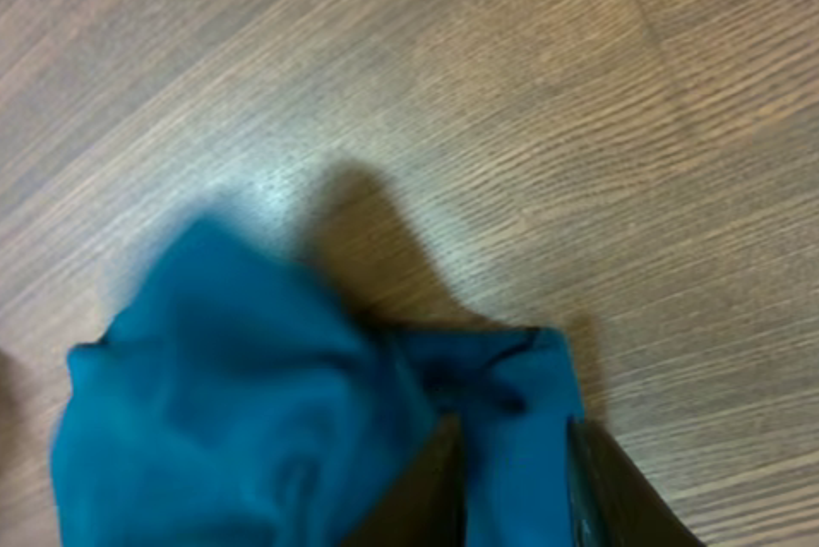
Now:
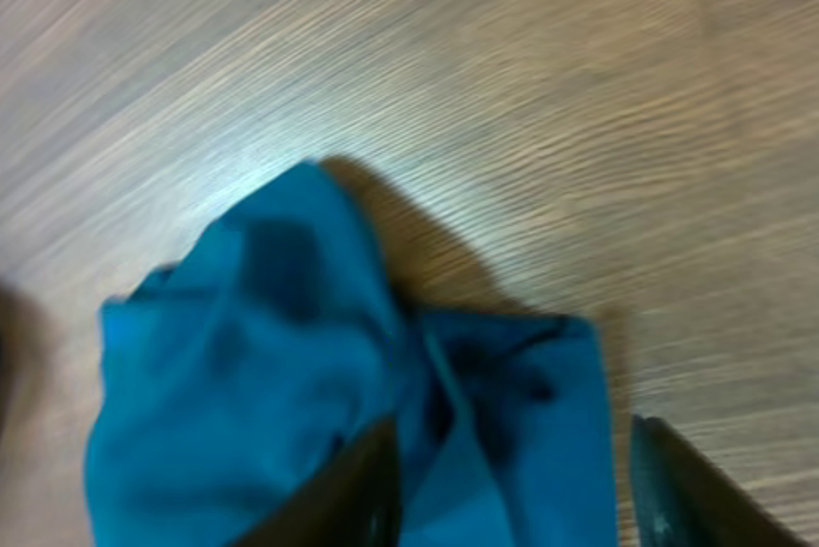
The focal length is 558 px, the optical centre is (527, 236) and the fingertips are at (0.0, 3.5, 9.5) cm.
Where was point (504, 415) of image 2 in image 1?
[476, 432]
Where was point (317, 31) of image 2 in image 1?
[272, 64]
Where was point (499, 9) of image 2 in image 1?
[448, 30]
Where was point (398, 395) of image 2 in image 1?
[370, 420]
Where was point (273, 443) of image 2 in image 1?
[248, 474]
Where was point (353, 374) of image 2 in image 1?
[322, 407]
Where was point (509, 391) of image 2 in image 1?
[481, 408]
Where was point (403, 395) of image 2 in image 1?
[375, 419]
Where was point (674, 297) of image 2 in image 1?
[640, 301]
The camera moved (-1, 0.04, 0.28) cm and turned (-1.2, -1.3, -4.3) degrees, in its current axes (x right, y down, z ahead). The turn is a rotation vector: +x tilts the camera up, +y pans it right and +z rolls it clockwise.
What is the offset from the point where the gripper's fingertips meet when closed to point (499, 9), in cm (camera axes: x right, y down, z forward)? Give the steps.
Same point in image 1: (448, 30)
Lens distortion: small
Corrected for the turn = (448, 30) rotated by (1.2, 1.3, 4.3) degrees = (476, 12)
Parallax in x = 476 - 499 = -23 px
Pixels from centre = 476 - 527 = -51 px
Depth = (focal length * move right - pixels from centre * move ahead) / parallax = (558 * (-1) - (-51) * 0.28) / (-23) = (-558 - (-14.28)) / (-23) = -543.72 / (-23) = 23.6 cm
Right of the camera = (x - centre x) * depth / focal length = (499 - 527) * 23.6 / 558 = -1.2 cm
Down from the camera = (y - centre y) * depth / focal length = (9 - 236) * 23.6 / 558 = -9.6 cm
Offset = (right, down, depth) - fingertips = (-1.2, -9.6, 23.6) - (0.0, 3.5, 9.5) = (-1.2, -13.1, 14.1) cm
If I closed now, would that point be between the fingertips? no
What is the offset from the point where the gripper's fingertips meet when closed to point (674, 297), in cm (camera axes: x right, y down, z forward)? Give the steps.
Same point in image 1: (640, 301)
Lens distortion: small
Corrected for the turn = (640, 301) rotated by (1.2, 1.3, 4.3) degrees = (648, 298)
Parallax in x = 648 - 674 = -26 px
Pixels from centre = 648 - 527 = 121 px
Depth = (focal length * move right - pixels from centre * move ahead) / parallax = (558 * (-1) - 121 * 0.28) / (-26) = (-558 - 33.88) / (-26) = -591.88 / (-26) = 22.8 cm
Right of the camera = (x - centre x) * depth / focal length = (674 - 527) * 22.8 / 558 = 6.0 cm
Down from the camera = (y - centre y) * depth / focal length = (297 - 236) * 22.8 / 558 = 2.5 cm
Offset = (right, down, depth) - fingertips = (6.0, 2.5, 22.8) - (0.0, 3.5, 9.5) = (6.0, -1.0, 13.3) cm
If I closed now, would that point be between the fingertips? no
